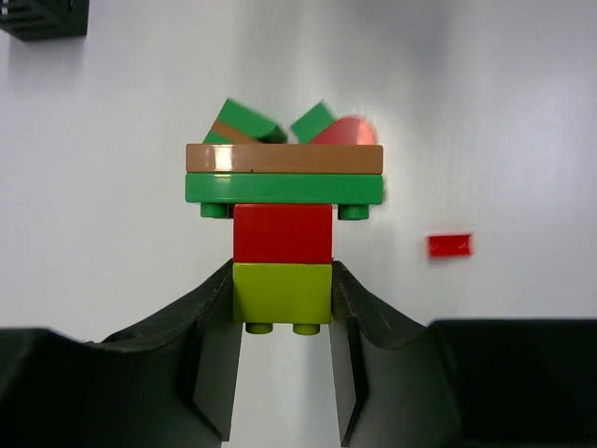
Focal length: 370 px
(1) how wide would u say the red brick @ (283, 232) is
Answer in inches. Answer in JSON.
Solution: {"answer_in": 0.7}
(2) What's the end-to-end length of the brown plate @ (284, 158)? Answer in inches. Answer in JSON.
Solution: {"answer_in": 2.5}
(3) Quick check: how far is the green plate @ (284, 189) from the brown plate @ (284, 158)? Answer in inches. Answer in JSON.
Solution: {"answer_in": 0.4}
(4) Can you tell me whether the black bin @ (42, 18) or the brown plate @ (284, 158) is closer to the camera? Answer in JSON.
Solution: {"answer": "brown plate"}
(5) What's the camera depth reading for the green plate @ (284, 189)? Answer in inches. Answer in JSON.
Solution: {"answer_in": 4.6}
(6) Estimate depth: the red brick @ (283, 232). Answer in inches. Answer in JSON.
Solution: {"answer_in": 4.7}
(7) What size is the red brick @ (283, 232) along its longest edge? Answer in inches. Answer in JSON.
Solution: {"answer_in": 1.2}
